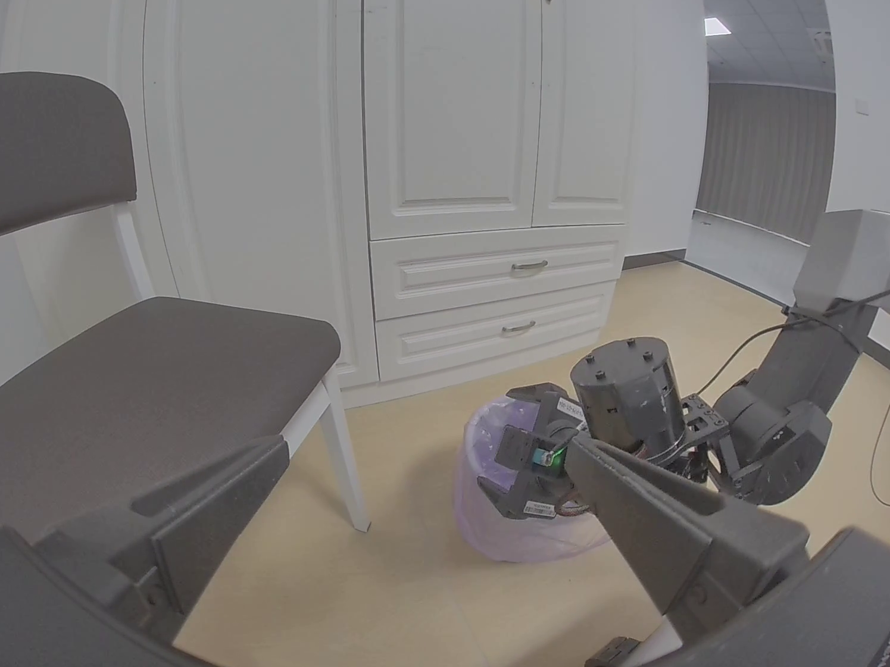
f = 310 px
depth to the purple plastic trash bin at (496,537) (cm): 32.6
